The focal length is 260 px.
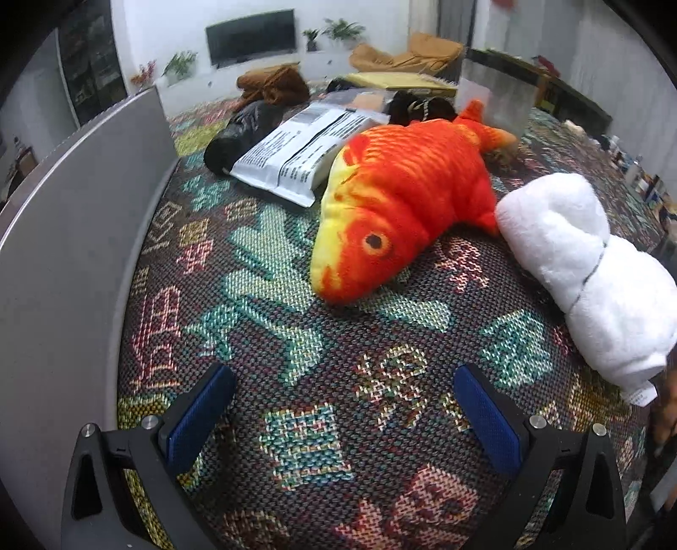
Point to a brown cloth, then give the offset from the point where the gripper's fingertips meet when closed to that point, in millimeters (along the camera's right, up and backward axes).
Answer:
(275,84), offset (-87, 305, -124)

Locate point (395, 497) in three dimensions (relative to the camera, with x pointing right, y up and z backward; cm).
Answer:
(2.1, -8.1, -7.6)

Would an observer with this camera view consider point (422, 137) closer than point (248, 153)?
Yes

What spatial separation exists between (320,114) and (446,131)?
4.30 inches

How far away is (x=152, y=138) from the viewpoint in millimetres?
157

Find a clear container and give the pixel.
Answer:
(495, 97)

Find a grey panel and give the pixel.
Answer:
(72, 237)

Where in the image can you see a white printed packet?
[305,152]

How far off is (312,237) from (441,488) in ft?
0.47

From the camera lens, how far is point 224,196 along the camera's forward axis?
17.3 centimetres

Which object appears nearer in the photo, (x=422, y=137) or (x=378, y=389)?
(x=378, y=389)

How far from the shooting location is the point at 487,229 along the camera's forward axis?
14.8cm

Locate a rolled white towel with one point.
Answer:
(588, 262)

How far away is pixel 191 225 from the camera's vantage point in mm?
157

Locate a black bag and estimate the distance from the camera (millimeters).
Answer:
(241, 131), 170 millimeters

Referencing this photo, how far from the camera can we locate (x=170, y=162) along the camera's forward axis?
7.80 inches

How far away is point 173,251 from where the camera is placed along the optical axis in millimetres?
145

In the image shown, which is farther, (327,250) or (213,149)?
(213,149)

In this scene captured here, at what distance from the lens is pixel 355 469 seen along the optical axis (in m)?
0.08

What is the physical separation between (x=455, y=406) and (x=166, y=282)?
0.17m

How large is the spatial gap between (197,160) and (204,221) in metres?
0.11

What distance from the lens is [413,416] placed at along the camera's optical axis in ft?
0.31

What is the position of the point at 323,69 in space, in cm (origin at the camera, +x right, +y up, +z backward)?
(-18.1, 208.4, -178.6)
